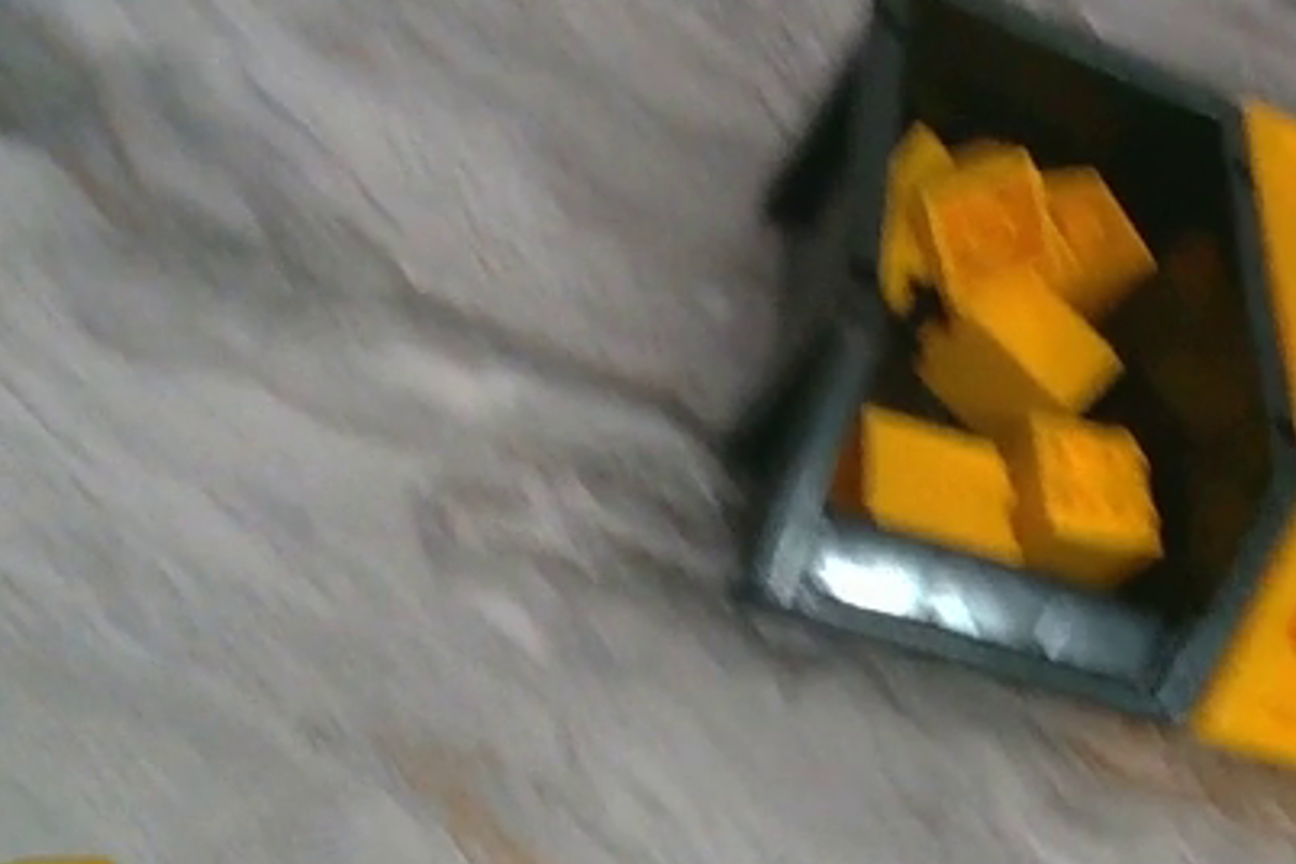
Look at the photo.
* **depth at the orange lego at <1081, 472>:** 31.9 cm.
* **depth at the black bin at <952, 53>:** 35.3 cm.
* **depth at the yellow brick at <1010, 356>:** 34.3 cm.
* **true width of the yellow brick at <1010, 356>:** 4.2 cm.
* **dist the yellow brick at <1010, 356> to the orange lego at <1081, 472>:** 4.1 cm.
